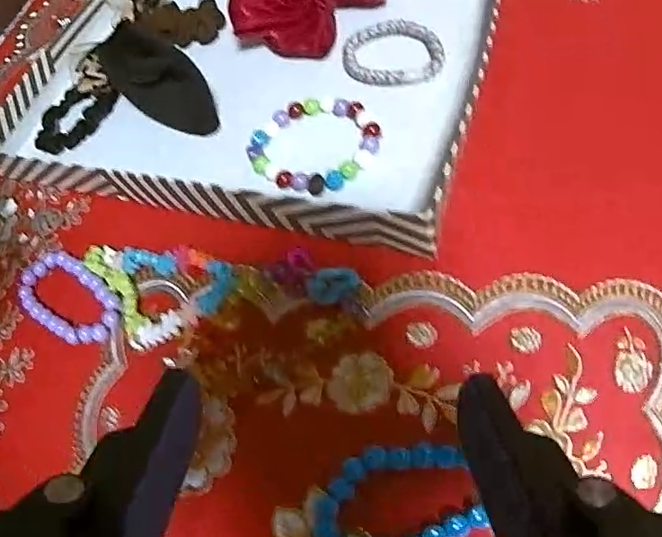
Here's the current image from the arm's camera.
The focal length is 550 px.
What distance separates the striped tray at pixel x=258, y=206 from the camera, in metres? Somewhere near 0.254 metres.
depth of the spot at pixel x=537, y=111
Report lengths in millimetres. Somewhere near 271 millimetres.
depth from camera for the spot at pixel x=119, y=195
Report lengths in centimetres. The depth is 30.2 centimetres.
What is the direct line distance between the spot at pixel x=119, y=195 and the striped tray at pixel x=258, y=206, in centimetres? Close to 10.2 centimetres.
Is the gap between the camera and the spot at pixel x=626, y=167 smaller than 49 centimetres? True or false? True
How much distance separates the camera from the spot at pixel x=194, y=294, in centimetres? Estimated at 26.7 centimetres.
